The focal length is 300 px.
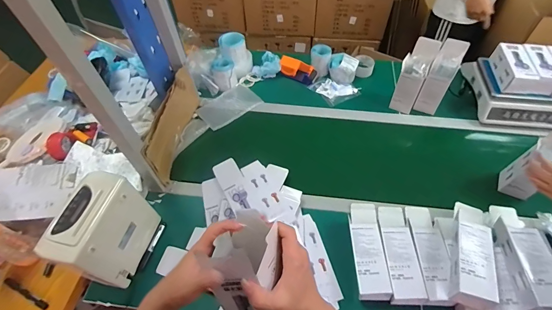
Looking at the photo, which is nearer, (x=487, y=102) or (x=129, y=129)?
(x=129, y=129)

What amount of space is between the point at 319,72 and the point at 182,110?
1.764 ft

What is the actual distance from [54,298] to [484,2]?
1643 mm

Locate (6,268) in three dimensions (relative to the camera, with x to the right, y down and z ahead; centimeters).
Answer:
(-69.3, 29.1, 81.0)

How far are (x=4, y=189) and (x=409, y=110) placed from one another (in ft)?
4.04

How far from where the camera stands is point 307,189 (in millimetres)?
853

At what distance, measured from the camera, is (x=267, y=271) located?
405mm

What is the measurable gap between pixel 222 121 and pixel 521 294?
921mm

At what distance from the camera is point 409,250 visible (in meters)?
0.71

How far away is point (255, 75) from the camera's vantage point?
1172 millimetres

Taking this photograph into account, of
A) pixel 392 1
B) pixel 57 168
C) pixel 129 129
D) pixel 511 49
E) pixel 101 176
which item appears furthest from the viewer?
pixel 392 1

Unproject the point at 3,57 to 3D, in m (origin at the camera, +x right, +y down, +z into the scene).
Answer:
(-1.622, -0.583, 1.828)

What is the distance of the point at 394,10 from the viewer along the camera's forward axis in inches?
59.38

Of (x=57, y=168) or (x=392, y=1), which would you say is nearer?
(x=57, y=168)

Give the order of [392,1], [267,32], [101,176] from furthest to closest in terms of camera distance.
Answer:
[267,32]
[392,1]
[101,176]

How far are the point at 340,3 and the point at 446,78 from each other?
32.28 inches

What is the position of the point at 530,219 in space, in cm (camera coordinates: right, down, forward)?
(66.1, 16.6, 76.5)

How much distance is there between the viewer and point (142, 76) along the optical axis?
1.11m

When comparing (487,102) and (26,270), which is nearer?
(26,270)

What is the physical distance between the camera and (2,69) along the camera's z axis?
1.83m

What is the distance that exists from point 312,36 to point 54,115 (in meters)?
1.27

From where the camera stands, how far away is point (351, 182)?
2.758 ft

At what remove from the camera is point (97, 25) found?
178.6 cm
